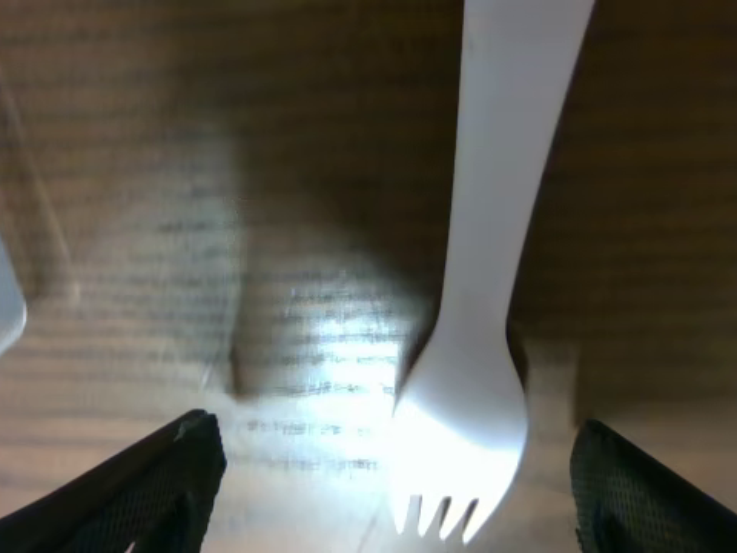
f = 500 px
What vertical correction in the tool frame aligns the tool tip with the white fork? Reply in plain English.
The gripper's vertical error to the white fork, expressed in its own frame, is 0.01 m up.
the depth at the white fork? Reply in plain English.
Looking through the camera, the white fork is about 0.09 m away.
